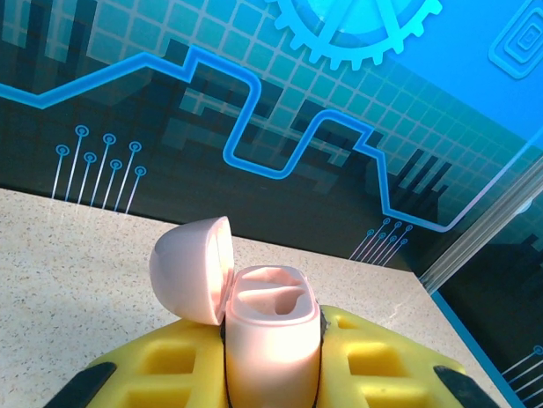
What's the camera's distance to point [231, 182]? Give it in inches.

23.6 in

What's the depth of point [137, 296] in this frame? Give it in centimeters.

46.1 cm

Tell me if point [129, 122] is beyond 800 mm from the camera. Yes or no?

no

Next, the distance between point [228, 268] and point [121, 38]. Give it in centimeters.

44.5 cm

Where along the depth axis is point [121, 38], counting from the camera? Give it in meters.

0.426 m

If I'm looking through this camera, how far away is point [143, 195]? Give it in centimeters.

56.9 cm

